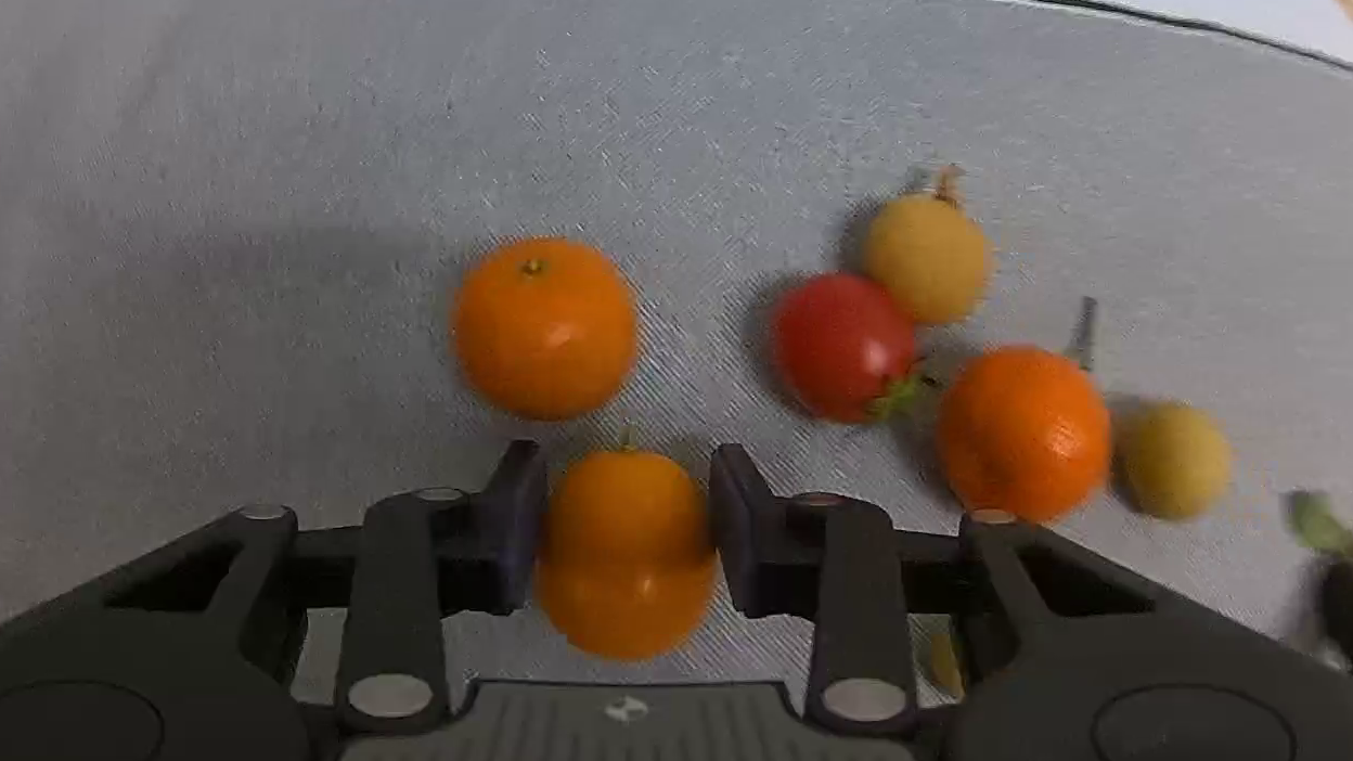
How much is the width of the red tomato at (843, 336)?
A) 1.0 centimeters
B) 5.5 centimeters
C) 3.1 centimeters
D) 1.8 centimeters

C

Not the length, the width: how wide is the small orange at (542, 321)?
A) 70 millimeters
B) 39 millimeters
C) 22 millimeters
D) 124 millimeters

B

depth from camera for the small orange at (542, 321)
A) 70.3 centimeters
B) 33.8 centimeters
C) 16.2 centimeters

C

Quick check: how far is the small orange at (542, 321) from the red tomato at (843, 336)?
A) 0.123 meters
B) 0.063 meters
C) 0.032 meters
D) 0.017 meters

B

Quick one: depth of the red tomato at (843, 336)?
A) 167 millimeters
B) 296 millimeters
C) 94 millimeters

A

